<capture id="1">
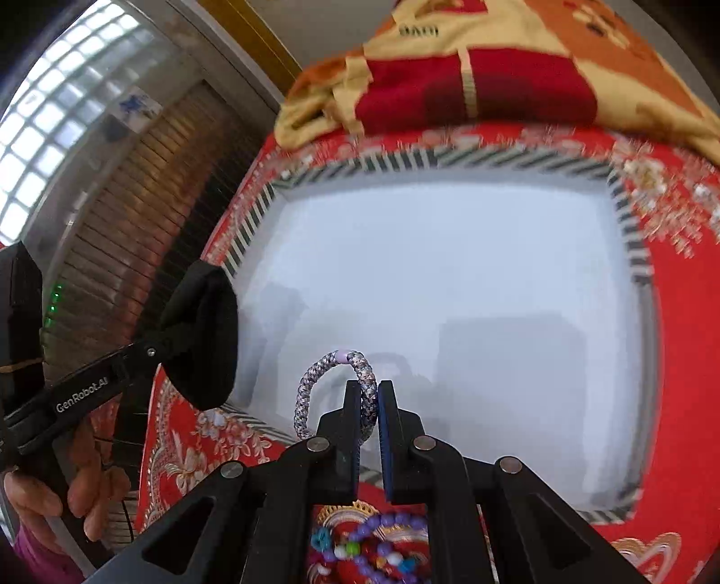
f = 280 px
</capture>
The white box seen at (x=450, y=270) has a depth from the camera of 18 cm.
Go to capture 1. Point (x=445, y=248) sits 19 cm from the camera.
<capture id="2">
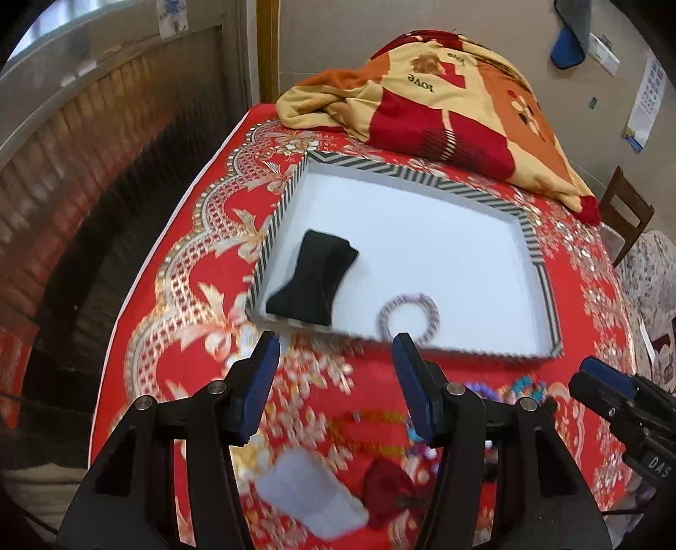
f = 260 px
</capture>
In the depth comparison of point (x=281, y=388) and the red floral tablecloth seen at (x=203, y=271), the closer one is point (x=281, y=388).
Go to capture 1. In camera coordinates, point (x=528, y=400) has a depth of 13 cm.
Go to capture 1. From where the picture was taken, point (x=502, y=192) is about 18 cm away.
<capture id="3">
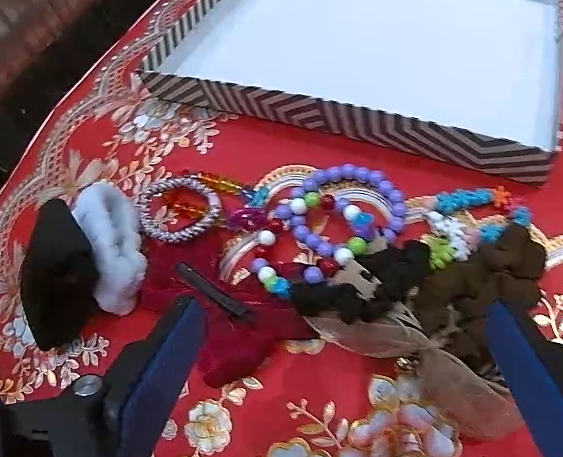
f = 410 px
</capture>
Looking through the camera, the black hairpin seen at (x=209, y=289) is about 22 cm away.
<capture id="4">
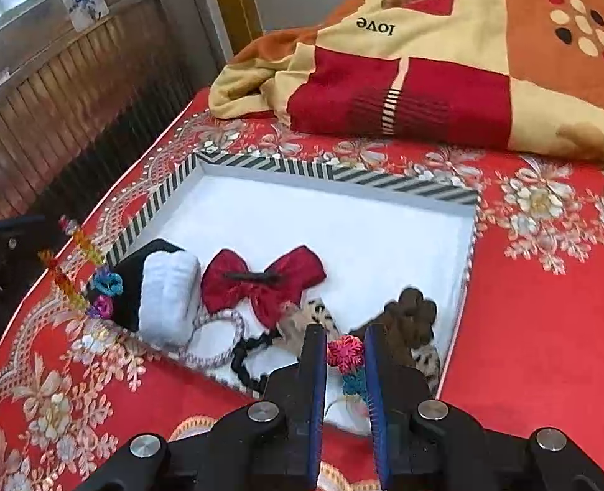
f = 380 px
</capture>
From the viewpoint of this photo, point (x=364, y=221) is 36 cm away.
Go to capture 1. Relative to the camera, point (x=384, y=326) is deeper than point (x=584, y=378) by 7 cm.
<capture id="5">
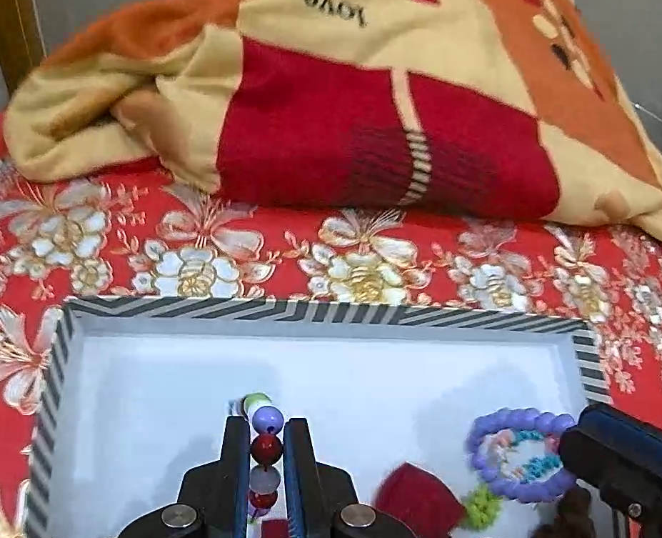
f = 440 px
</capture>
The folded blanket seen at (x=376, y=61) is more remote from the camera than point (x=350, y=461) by 11 cm.
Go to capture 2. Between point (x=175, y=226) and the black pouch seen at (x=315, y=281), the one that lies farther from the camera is point (x=175, y=226).
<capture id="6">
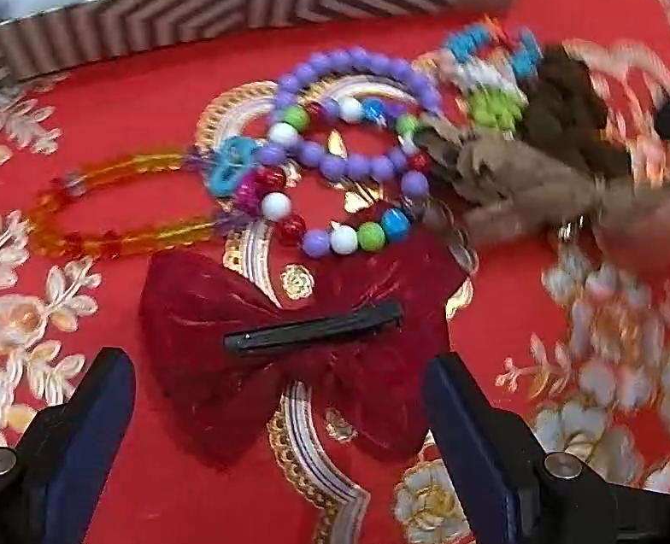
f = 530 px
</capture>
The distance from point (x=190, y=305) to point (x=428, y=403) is 8 cm.
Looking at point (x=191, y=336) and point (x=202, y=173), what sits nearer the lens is point (x=191, y=336).
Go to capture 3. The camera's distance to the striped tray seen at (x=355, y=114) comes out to 23 cm.
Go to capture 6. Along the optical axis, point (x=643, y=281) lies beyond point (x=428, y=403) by 9 cm.
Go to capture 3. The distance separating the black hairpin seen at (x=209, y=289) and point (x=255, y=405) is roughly 7 cm.
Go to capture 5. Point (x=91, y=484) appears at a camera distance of 17 cm.
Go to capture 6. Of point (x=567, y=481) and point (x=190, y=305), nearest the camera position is point (x=567, y=481).
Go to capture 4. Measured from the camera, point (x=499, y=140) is 37 cm away.
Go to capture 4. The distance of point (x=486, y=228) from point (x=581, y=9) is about 42 cm.
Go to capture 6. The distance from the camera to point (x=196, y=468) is 15 cm.
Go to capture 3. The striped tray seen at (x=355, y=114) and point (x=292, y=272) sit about 10 cm from each other.
